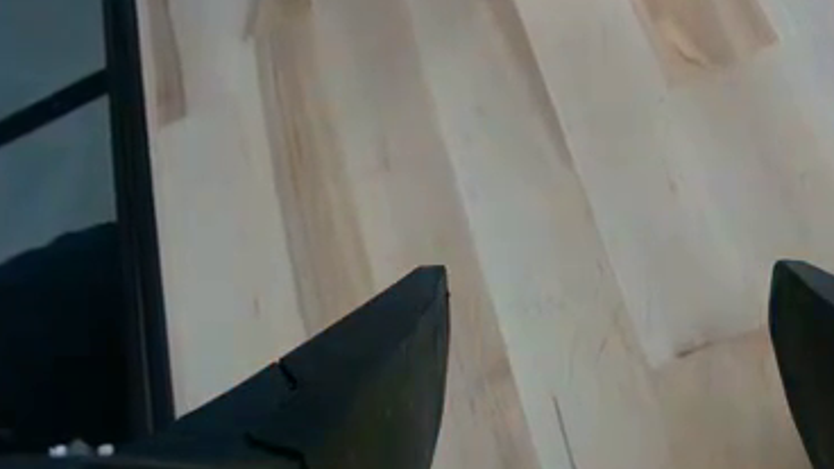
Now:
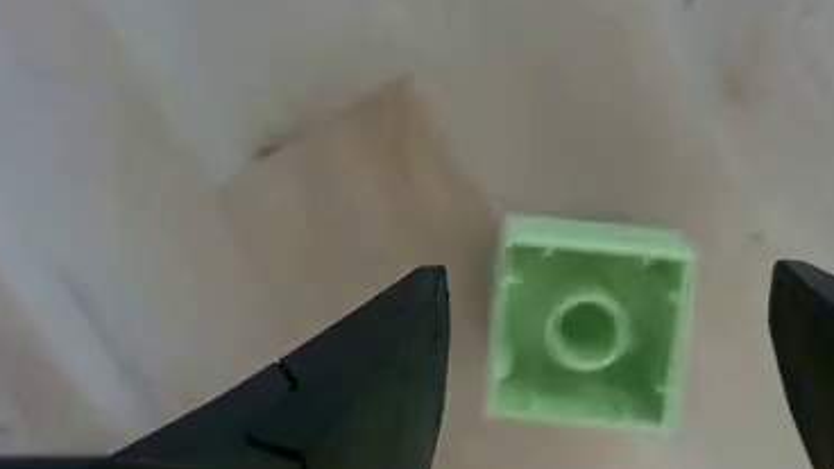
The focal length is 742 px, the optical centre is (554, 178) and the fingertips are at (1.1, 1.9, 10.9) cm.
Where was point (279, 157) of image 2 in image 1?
[692, 359]
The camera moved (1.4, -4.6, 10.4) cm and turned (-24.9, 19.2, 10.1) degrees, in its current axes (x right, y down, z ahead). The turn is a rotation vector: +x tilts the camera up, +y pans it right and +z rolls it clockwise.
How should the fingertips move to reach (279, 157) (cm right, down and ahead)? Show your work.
Same point in image 1: (692, 359)
Lens distortion: small
With the camera's turn undone = (692, 359) rotated by (24.9, -19.2, -10.1) degrees = (438, 25)
Shift in x = 438 - 279 = 159 px
Pixels from centre = 438 - 554 = -116 px
Depth = (focal length * move right - pixels from centre * move ahead) / shift = (742 * 1.4 - (-116) * 10.4) / 159 = (1038.8 - (-1206.4)) / 159 = 2245.2 / 159 = 14.1 cm
Right of the camera = (x - centre x) * depth / focal length = (279 - 554) * 14.1 / 742 = -5.2 cm
Down from the camera = (y - centre y) * depth / focal length = (157 - 178) * 14.1 / 742 = -0.4 cm
Offset = (right, down, depth) - fingertips = (-5.2, -0.4, 14.1) - (1.1, 1.9, 10.9) = (-6.3, -2.3, 3.2) cm
Between the fingers? no
